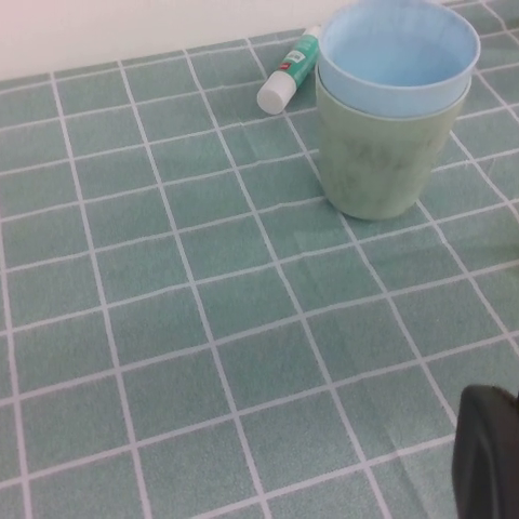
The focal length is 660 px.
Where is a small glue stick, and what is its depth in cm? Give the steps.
Location: (279, 89)
Edge pixels: (282, 62), (304, 77)
Apparent span = √((304 - 282)² + (77 - 62)²) = 27 px
Actual span ≈ 1.8 cm
Distance = focal length · actual span / apparent span = 660 · 1.8 / 27 = 44.0 cm
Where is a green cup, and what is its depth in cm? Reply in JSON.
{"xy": [377, 159], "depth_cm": 33.8}
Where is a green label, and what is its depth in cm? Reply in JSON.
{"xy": [301, 60], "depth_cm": 46.6}
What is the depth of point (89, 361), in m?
0.329
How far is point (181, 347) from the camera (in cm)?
33.4
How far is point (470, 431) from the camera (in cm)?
10.6
